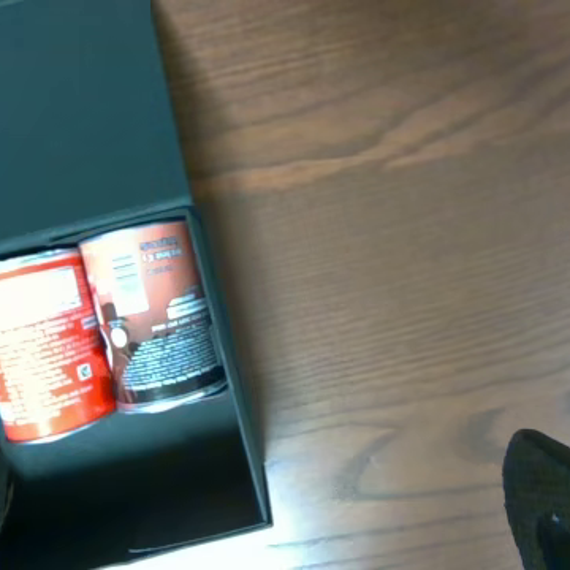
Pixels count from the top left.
Operator: What depth would a depth sensor at the camera report for the red cylindrical tin can at (144, 279)?
Robot: 278 mm
Operator: Whether the red cylindrical tin can at (144, 279) is to the gripper's right. Reply YES or NO.
Robot: NO
